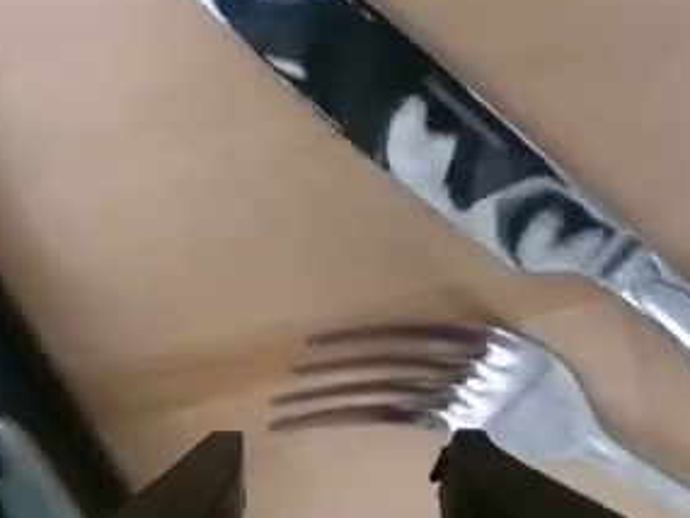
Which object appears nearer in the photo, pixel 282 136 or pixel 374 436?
pixel 282 136

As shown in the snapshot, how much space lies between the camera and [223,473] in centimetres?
8.6

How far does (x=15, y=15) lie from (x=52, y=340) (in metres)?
0.07

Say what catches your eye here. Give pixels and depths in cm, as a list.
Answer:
- fork (470, 383): 16.4 cm

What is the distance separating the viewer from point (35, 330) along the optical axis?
0.553ft

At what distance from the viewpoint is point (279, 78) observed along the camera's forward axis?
0.461 ft

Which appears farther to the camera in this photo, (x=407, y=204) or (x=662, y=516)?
(x=662, y=516)

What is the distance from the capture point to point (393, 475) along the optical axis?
0.18 m

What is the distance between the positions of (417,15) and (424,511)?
0.360 ft

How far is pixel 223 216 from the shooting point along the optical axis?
0.15 m

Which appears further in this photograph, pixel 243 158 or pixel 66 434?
pixel 66 434

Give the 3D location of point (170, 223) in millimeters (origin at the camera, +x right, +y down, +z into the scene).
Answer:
(-35, -7, 155)

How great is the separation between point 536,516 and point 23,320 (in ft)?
0.41

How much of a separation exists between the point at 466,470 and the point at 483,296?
2.41 inches

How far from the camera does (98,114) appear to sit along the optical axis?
0.15m

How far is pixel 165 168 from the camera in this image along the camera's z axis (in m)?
0.15

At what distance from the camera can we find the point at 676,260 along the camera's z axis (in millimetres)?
149

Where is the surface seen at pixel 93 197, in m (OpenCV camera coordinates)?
(-0.050, -0.012, 0.154)
